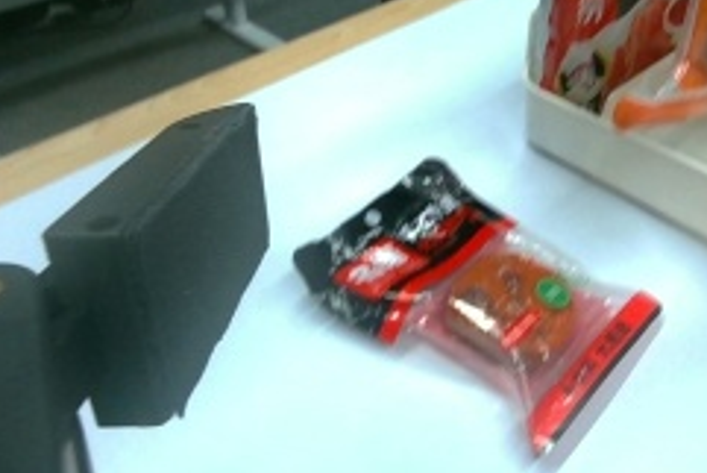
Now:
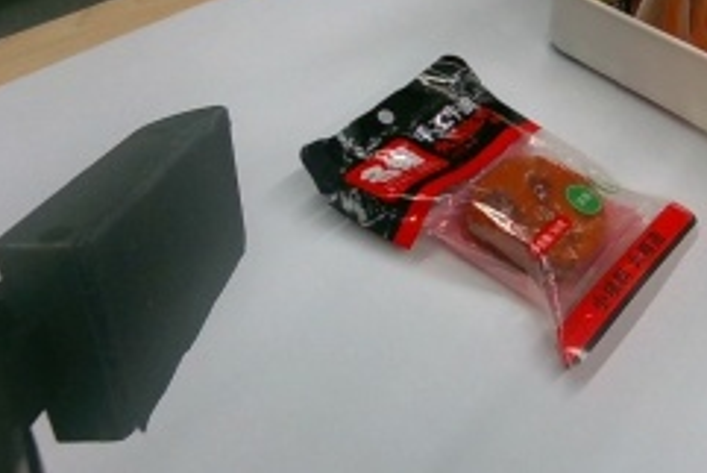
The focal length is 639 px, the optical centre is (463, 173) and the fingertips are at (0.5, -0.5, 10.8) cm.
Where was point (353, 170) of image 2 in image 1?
[341, 270]
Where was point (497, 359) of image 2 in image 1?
[471, 450]
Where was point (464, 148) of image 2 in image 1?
[445, 246]
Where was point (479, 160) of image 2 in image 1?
[458, 257]
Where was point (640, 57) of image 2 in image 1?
[609, 153]
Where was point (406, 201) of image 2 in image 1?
[389, 299]
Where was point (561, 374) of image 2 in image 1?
[532, 462]
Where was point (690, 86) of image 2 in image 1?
[656, 180]
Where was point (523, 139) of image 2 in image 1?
[499, 236]
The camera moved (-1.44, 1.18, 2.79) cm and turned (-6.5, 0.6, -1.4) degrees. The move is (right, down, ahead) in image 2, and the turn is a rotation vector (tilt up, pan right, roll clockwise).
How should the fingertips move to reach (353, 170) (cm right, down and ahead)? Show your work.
In image 1: (341, 270)
Lens distortion: small
Corrected for the turn = (341, 270) rotated by (6.5, -0.6, 1.4) degrees = (334, 194)
Disparity in y = 194 - 170 = 24 px
Pixels from centre = 194 - 173 = 21 px
Depth = (focal length * move down - pixels from centre * move ahead) / disparity = (639 * 1.18 - 21 * 2.79) / 24 = (754.02 - 58.59) / 24 = 695.43 / 24 = 29.0 cm
Right of the camera = (x - centre x) * depth / focal length = (353 - 463) * 29.0 / 639 = -5.0 cm
Down from the camera = (y - centre y) * depth / focal length = (170 - 173) * 29.0 / 639 = -0.1 cm
From the fingertips = (right, down, depth) - fingertips = (-5.0, -0.1, 29.0) - (0.5, -0.5, 10.8) = (-5.5, 0.4, 18.2) cm
Is that point where the fingertips would close? no
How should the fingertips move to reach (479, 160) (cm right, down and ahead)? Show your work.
In image 1: (458, 257)
Lens distortion: small
Corrected for the turn = (458, 257) rotated by (6.5, -0.6, 1.4) degrees = (450, 184)
Disparity in x = 450 - 479 = -29 px
Pixels from centre = 450 - 463 = -13 px
Depth = (focal length * move right - pixels from centre * move ahead) / disparity = (639 * (-1.44) - (-13) * 2.79) / (-29) = (-920.16 - (-36.27)) / (-29) = -883.89 / (-29) = 30.5 cm
Right of the camera = (x - centre x) * depth / focal length = (479 - 463) * 30.5 / 639 = 0.8 cm
Down from the camera = (y - centre y) * depth / focal length = (160 - 173) * 30.5 / 639 = -0.6 cm
From the fingertips = (right, down, depth) - fingertips = (0.8, -0.6, 30.5) - (0.5, -0.5, 10.8) = (0.3, -0.1, 19.7) cm
Is that point where the fingertips would close? no
